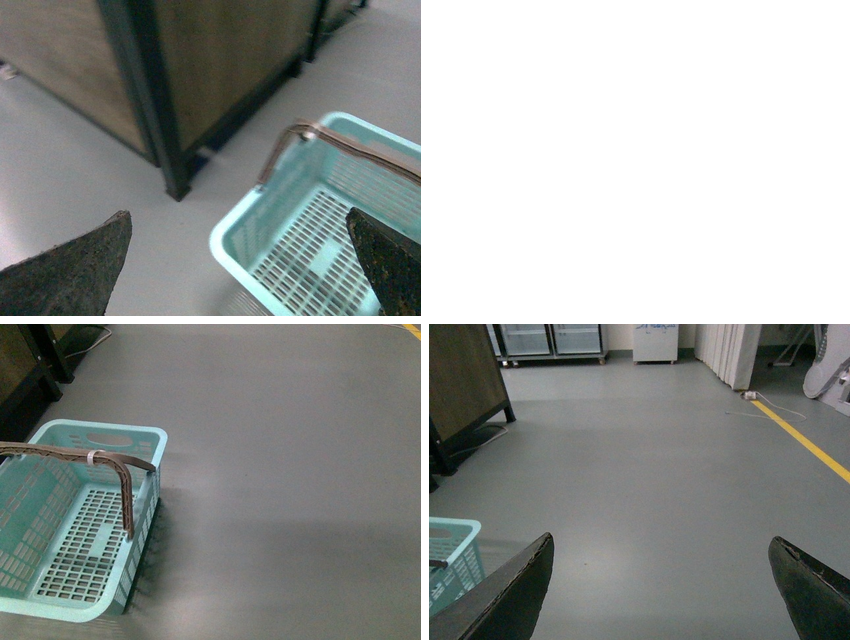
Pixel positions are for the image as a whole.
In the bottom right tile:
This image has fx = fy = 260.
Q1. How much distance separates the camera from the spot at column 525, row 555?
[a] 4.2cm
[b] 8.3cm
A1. b

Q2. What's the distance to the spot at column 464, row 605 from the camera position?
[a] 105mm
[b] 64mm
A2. b

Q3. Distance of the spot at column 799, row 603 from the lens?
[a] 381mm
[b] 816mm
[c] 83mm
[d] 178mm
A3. c

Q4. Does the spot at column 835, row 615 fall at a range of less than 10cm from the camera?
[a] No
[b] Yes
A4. b

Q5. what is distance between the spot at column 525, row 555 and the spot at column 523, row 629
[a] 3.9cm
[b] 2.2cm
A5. b

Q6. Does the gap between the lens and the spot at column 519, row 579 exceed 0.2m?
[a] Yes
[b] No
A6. b

